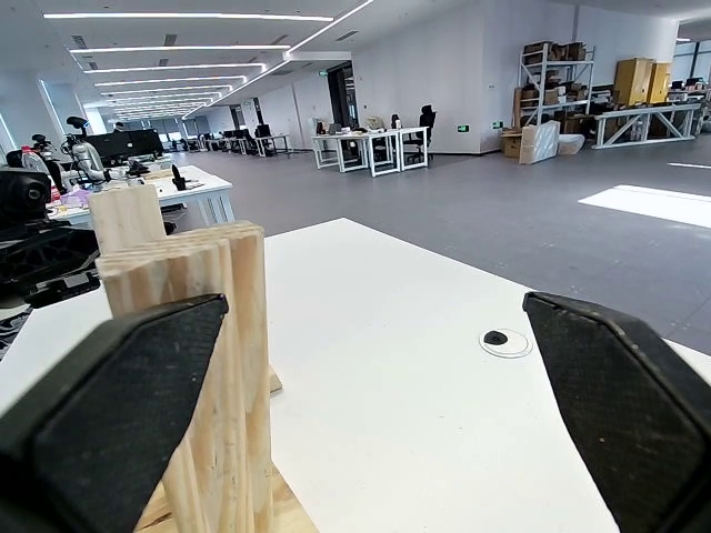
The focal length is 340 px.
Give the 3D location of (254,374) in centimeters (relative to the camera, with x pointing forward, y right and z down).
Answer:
(13.0, -4.4, 3.5)

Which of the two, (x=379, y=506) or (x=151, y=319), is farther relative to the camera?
(x=379, y=506)

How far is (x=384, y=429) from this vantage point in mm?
308

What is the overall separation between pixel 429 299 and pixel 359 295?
0.372ft

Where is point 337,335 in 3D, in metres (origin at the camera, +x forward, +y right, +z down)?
(0.450, -0.043, 0.071)

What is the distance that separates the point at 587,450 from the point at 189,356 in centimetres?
9.2

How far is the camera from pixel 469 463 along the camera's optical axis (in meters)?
0.270

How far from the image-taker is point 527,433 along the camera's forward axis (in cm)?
28.8

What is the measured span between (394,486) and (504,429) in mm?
108

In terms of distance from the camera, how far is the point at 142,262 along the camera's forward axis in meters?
0.087

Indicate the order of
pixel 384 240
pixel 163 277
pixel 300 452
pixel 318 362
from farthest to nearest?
pixel 384 240 > pixel 318 362 > pixel 300 452 > pixel 163 277

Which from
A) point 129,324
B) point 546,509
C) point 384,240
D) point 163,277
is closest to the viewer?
point 129,324

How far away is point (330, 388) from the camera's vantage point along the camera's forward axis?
364mm

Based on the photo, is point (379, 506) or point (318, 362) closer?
point (379, 506)

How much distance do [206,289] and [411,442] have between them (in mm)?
251

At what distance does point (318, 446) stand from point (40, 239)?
263 mm

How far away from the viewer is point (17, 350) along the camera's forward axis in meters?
0.505

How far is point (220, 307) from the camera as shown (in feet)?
0.318

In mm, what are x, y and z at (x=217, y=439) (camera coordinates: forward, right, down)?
(123, -55, 57)

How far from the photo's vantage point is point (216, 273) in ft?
0.329

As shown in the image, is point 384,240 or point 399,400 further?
point 384,240

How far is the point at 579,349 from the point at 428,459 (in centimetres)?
24.0

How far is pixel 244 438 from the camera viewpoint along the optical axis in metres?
0.140
